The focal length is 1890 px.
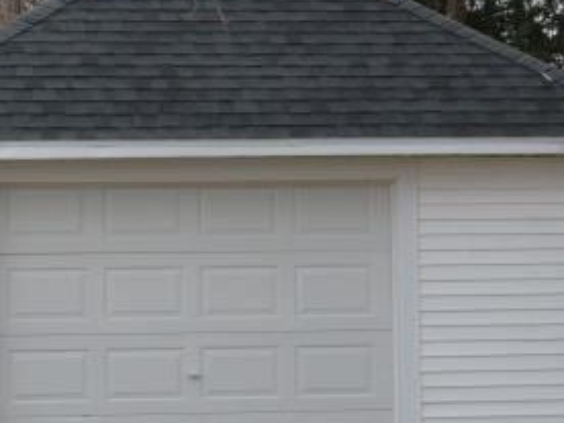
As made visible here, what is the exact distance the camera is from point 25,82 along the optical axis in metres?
12.5

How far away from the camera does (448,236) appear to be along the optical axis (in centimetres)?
1257

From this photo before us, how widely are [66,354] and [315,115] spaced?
228cm

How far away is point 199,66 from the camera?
12.7m

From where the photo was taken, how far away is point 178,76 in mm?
12586

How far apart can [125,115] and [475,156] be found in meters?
2.29

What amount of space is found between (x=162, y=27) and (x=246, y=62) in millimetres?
683

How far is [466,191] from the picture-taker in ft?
41.3

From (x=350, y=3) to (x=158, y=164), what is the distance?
1958mm

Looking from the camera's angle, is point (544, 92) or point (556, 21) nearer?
point (544, 92)

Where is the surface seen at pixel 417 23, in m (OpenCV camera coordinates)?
(0.94, -1.31, 13.13)

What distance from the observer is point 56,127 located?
12131mm

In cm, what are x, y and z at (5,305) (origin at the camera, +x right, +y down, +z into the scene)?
(-182, 62, 1245)

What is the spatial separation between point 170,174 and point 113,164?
38 centimetres

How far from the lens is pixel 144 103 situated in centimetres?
1234

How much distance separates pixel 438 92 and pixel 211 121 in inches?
61.2

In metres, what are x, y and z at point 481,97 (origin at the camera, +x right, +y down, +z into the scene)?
(1.33, -0.76, 12.58)

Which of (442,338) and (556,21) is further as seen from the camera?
(556,21)

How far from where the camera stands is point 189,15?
13.1 m

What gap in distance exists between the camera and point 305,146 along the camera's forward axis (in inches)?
478

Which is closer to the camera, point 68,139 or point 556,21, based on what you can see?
point 68,139
